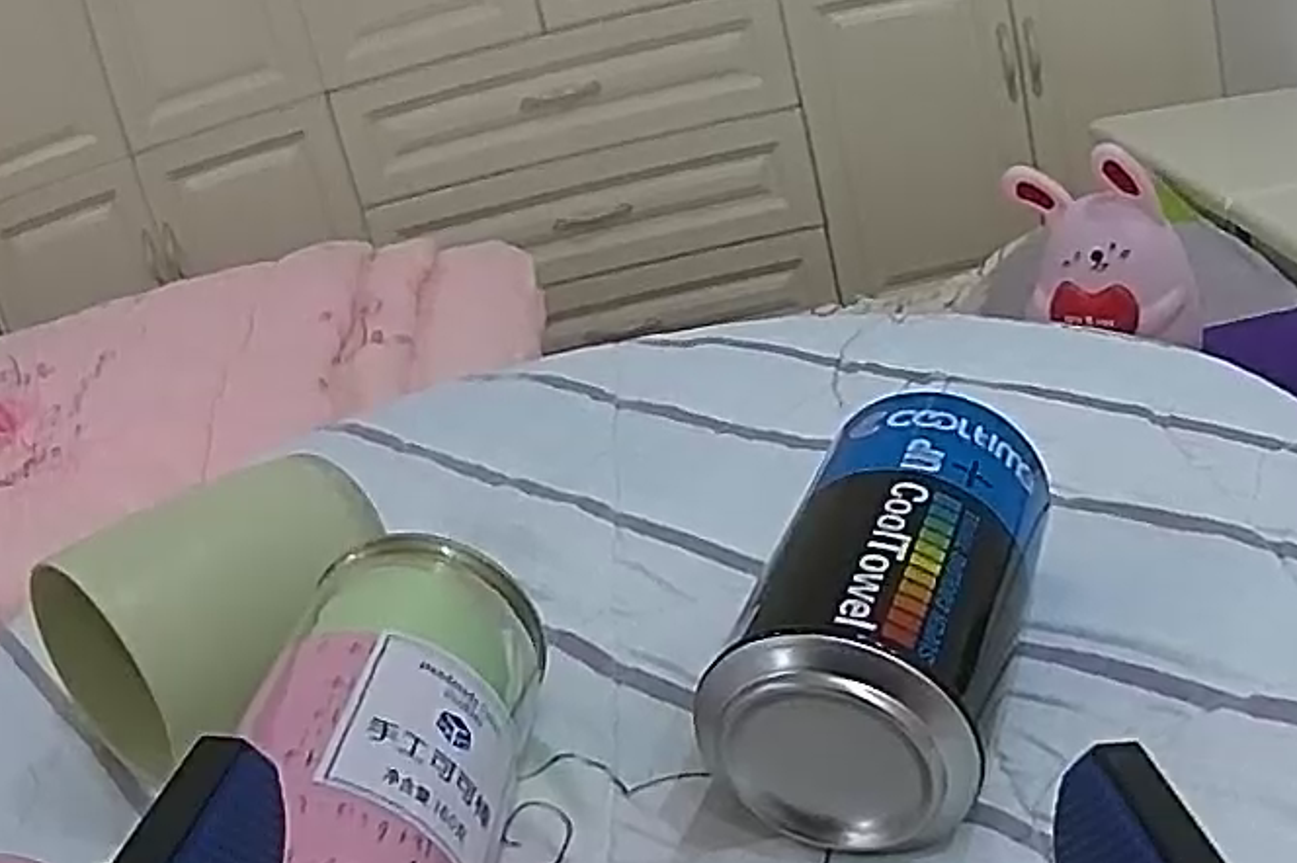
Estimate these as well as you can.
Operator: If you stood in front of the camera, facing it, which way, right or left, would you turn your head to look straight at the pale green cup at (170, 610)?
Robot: Right
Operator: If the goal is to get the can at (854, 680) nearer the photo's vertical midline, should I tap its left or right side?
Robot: Right
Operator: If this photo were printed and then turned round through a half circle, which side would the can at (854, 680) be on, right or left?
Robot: Left
